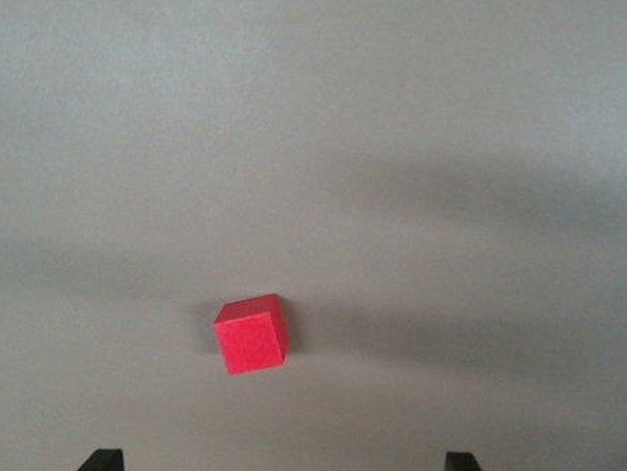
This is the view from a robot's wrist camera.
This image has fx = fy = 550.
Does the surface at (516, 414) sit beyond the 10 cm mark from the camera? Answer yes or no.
yes
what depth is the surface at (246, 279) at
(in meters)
Close to 0.338 m.
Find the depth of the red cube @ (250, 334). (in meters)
About 0.309 m from the camera.
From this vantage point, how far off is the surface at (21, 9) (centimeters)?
Its depth is about 31.5 cm.
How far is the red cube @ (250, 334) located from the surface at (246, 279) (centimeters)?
4.2 cm or so.
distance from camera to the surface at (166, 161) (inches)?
It's roughly 12.9 in from the lens.
